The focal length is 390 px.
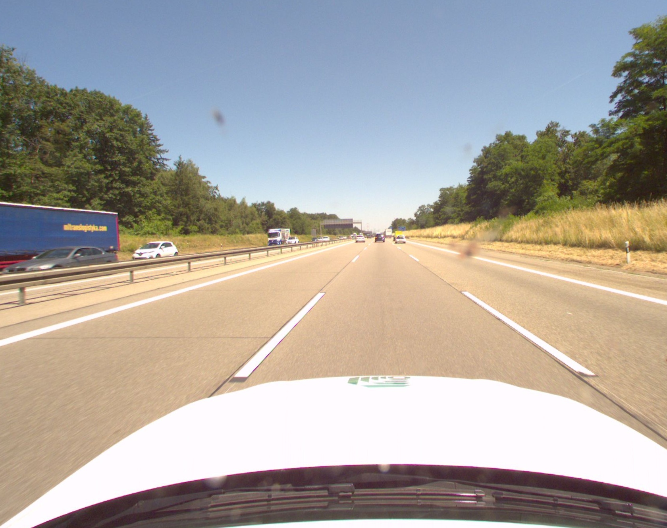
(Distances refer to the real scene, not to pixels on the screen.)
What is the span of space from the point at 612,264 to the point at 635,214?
5512mm

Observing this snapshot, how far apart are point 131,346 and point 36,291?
962 centimetres

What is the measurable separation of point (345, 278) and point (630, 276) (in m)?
9.65

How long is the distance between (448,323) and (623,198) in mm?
36722

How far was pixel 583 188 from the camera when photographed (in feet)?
181

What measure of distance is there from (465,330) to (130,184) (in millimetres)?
78681

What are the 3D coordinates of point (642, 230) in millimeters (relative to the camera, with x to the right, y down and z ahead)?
(14478, -1524, 16394)

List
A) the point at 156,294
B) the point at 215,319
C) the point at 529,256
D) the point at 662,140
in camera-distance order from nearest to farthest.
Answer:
the point at 215,319, the point at 156,294, the point at 529,256, the point at 662,140

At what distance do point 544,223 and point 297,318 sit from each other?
29.3 metres

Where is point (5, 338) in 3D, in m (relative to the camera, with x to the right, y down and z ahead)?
(-4.88, 1.07, 6.53)

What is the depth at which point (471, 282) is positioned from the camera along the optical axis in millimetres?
11524

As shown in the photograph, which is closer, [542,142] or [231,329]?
[231,329]

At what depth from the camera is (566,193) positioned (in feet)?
208

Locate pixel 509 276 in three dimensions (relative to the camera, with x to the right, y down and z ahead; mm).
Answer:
(6209, 421, 12956)

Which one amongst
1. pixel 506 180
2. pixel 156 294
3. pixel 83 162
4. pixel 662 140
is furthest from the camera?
pixel 506 180

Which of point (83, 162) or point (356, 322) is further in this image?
point (83, 162)

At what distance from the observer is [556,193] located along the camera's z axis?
53.8 metres

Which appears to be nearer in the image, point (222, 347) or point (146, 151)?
point (222, 347)

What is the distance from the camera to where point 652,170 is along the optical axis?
96.5 feet

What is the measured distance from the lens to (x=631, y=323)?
233 inches

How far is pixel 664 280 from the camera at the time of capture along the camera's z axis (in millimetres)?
10829

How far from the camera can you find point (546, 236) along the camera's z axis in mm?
26210

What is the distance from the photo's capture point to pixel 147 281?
46.9ft
